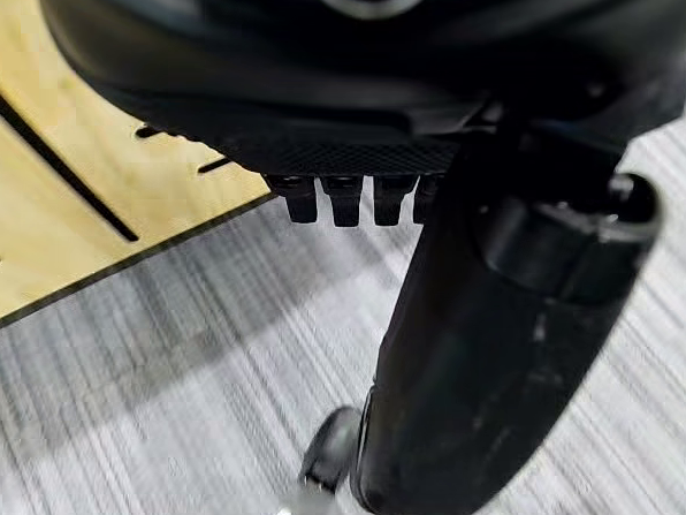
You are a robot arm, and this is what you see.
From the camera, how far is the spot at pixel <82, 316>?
Roughly 24.5 inches from the viewpoint.

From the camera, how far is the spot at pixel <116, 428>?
Roughly 22.0 inches from the viewpoint.

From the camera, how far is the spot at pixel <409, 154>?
Roughly 2.7 inches from the viewpoint.

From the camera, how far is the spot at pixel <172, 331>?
Roughly 24.3 inches from the viewpoint.

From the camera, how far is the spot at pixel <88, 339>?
Roughly 24.0 inches from the viewpoint.

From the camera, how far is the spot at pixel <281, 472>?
Roughly 21.1 inches from the viewpoint.

